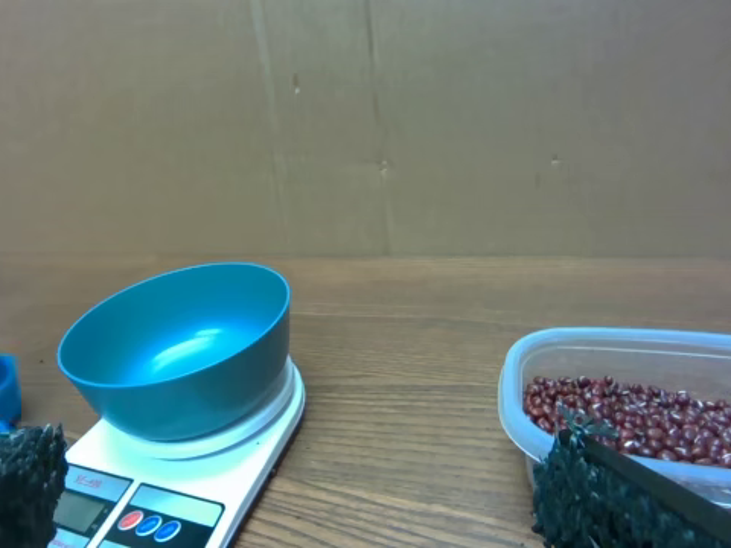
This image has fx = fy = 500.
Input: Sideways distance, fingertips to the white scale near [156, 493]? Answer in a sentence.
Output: Taken left-right from the claw, the white scale near [156, 493] is located 3.9 in left.
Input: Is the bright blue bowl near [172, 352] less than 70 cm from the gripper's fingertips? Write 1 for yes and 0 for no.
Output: 1
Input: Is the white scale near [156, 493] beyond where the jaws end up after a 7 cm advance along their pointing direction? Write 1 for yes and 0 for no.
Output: 1
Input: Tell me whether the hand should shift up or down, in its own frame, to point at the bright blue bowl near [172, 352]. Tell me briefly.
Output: Go down.
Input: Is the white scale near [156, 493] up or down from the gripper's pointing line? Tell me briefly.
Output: Move down.
